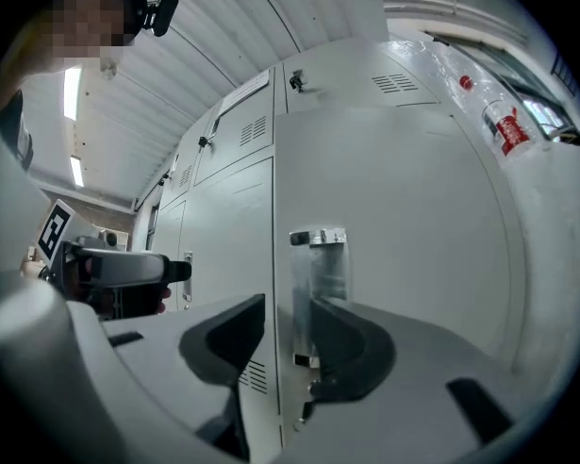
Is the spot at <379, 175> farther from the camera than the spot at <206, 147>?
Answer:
no
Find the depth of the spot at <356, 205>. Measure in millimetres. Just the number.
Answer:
147
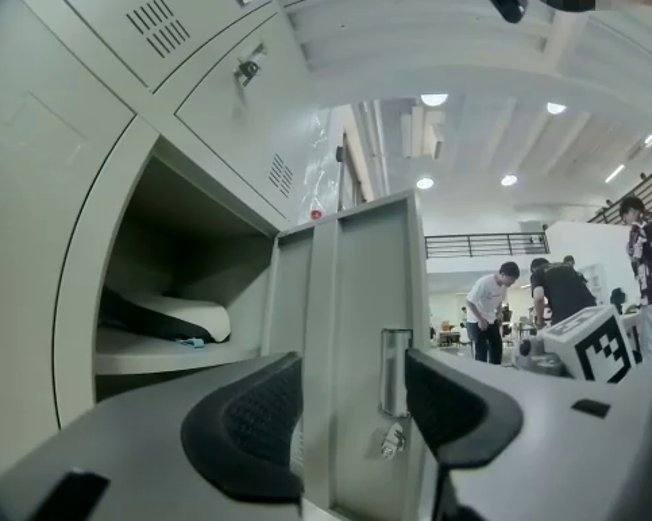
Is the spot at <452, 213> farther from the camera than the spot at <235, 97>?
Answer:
yes
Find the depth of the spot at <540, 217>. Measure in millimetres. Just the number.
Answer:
4211
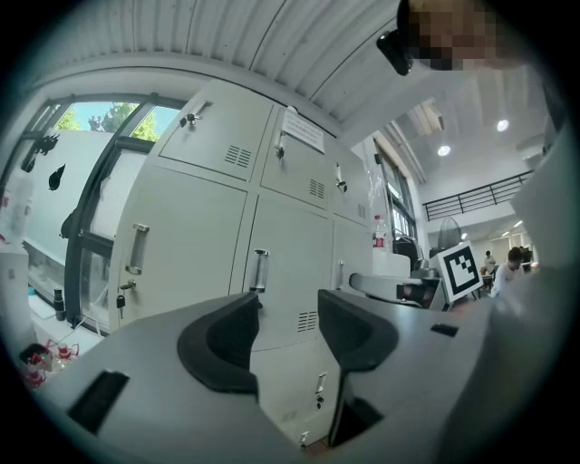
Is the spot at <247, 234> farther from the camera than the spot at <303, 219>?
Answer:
no
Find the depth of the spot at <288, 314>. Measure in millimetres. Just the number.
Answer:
346
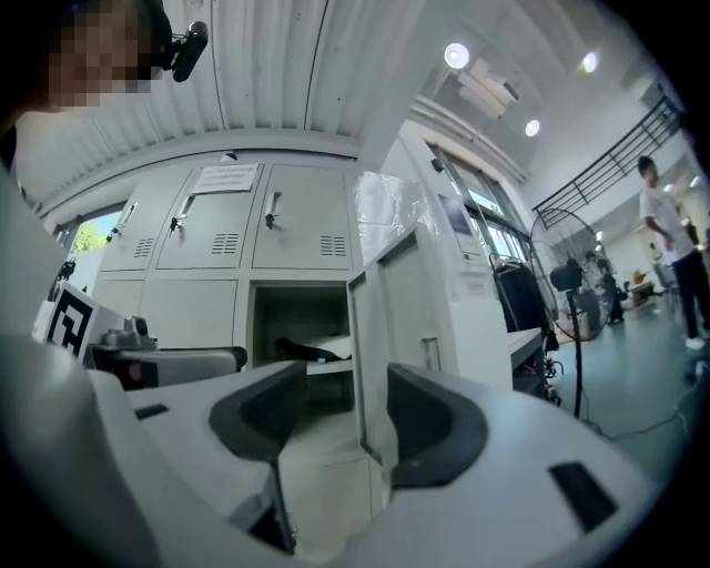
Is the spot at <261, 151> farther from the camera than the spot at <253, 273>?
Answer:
yes
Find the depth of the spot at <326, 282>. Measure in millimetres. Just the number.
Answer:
425
